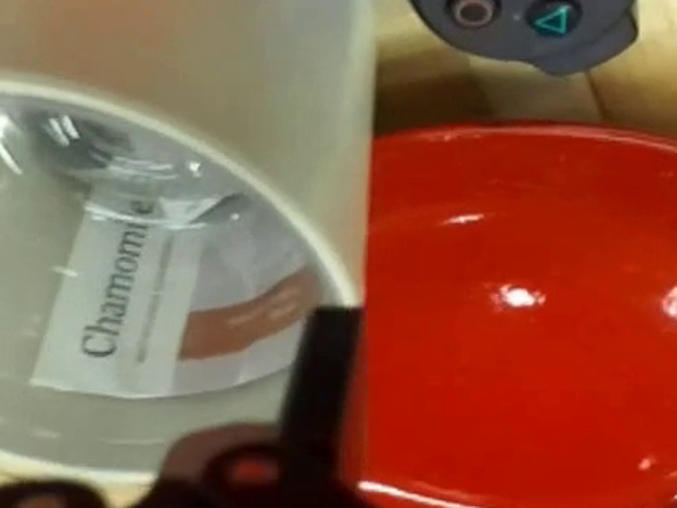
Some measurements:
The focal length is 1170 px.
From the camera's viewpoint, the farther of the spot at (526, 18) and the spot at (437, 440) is the spot at (437, 440).
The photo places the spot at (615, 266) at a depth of 0.334 m.
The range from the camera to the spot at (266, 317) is 0.241 m.
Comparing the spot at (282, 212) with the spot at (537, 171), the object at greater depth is the spot at (537, 171).
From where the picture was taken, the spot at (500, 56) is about 0.243 m away.
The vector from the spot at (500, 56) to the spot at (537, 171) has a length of 0.061 m.
